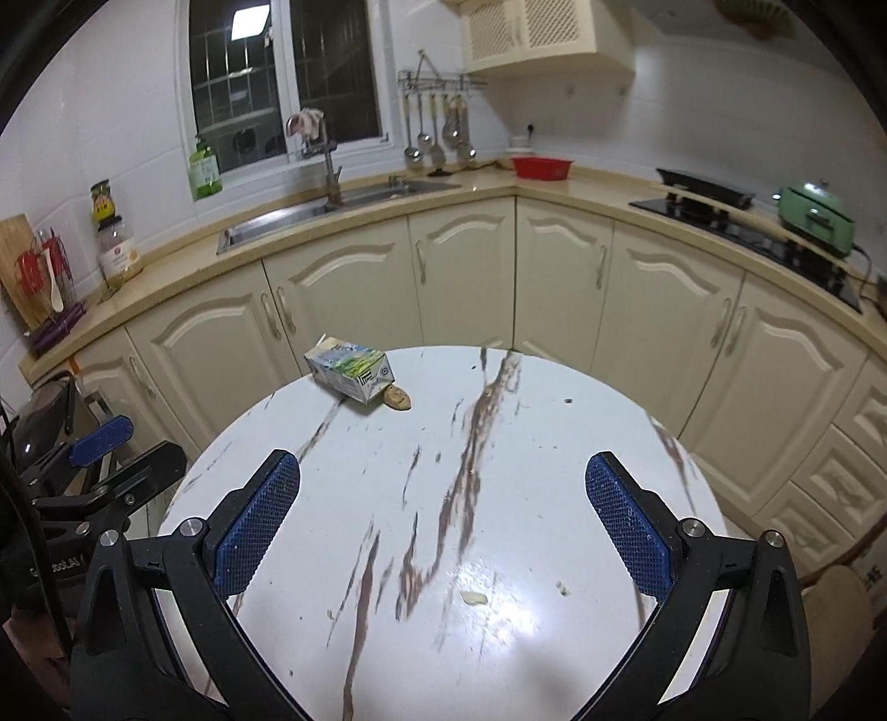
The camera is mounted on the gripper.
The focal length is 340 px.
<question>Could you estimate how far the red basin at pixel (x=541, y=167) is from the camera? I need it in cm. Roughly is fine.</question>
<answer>~117 cm</answer>
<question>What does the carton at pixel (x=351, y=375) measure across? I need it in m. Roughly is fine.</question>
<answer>~0.06 m</answer>
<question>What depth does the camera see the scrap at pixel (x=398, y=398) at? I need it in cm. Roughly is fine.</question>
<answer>~38 cm</answer>
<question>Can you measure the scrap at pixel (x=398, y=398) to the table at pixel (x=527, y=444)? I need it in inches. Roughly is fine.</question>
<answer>~6 in</answer>
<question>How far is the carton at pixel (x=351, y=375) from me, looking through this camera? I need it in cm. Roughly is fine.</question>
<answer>~36 cm</answer>
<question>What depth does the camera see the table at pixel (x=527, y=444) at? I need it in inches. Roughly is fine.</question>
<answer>~13 in</answer>
